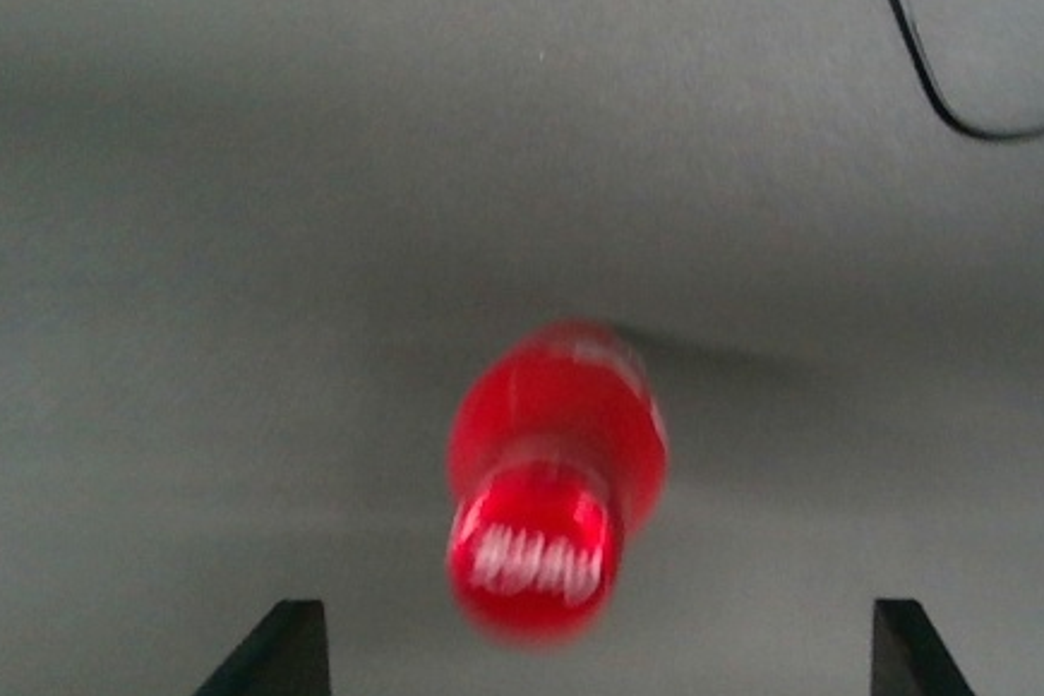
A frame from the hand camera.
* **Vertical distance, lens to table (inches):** 12.7
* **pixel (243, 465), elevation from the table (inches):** 0.0
